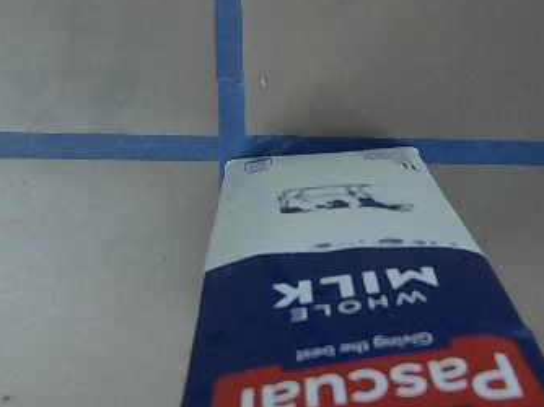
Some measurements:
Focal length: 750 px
Pixel [2, 183] appears at a camera distance of 11.8 inches.
Pixel [245, 142] is at a depth of 11.5 inches.
Of pixel [365, 274] and pixel [54, 186], the more distant from the viewpoint is pixel [54, 186].
Pixel [163, 290] lies at roughly 12.3 inches from the camera.
Straight-line distance, pixel [245, 142] to pixel [2, 183]: 3.7 inches.
Pixel [365, 274] and pixel [163, 290] are 5.9 inches apart.
